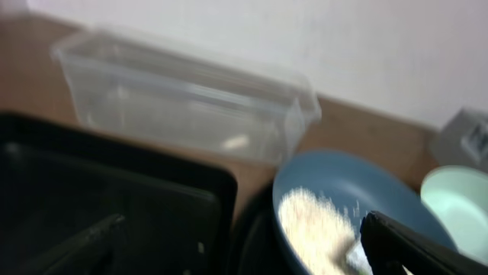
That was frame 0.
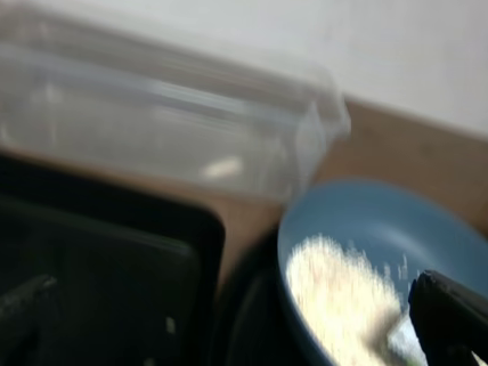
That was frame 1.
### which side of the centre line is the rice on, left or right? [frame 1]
right

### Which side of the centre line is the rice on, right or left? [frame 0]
right

